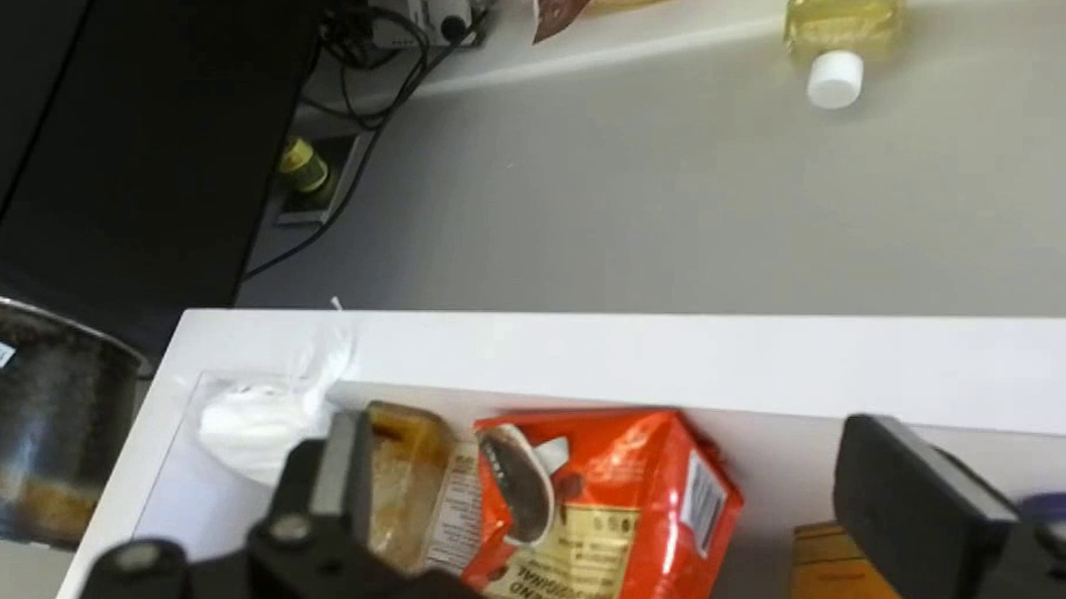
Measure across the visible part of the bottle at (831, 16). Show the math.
True span ≈ 7.2 cm
Edge pixels: (786, 11), (902, 26)
Span in the image = √((902 - 786)² + (26 - 11)²) = 117 px
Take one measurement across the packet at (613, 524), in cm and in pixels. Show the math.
True span ≈ 11.2 cm
Edge pixels: (481, 530), (736, 520)
Span in the image = √((736 - 481)² + (530 - 520)²) = 255 px
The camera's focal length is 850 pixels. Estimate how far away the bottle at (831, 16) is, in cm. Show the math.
Depth = focal length · true span / span in the image = 850 · 7.2 / 117 = 52.3 cm
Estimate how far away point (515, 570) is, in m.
0.37
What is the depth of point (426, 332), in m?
0.42
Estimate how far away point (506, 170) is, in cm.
72.1
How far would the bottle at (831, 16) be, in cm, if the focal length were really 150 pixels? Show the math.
Depth = focal length · true span / span in the image = 150 · 7.2 / 117 = 9.2 cm
